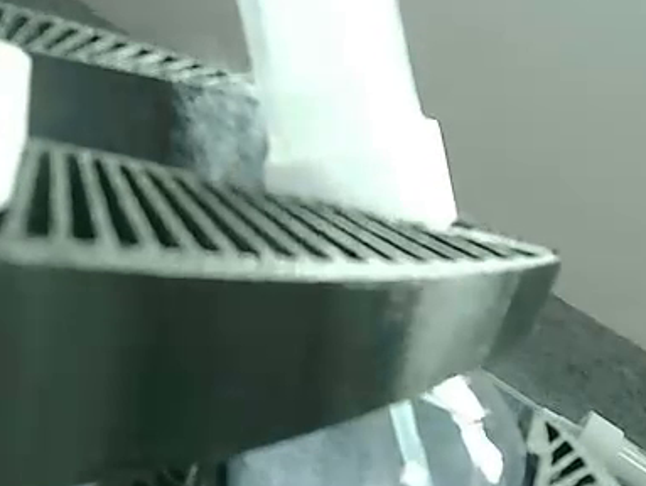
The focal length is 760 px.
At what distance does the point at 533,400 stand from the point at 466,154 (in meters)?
0.182

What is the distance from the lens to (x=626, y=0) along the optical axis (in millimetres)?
420

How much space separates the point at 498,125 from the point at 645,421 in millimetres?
194

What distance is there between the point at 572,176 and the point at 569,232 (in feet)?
0.112

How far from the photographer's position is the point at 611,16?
1.396ft

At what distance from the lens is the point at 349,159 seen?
3.75 inches

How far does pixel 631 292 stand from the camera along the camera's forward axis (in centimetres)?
45.4

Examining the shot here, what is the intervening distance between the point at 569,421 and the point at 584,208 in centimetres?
15.9

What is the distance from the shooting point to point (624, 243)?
0.449 metres

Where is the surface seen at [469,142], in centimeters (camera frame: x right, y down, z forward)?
(9.4, -6.4, 49.1)

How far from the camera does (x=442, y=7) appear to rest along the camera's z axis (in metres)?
0.480

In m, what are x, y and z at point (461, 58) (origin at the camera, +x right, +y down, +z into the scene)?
(0.086, -0.114, 0.481)

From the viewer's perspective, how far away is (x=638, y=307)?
0.453 meters

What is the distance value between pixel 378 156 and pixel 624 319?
0.407 metres

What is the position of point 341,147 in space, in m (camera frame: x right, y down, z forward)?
(0.002, -0.012, 0.095)

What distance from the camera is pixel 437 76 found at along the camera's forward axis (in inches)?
19.40

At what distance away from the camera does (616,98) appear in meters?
0.434
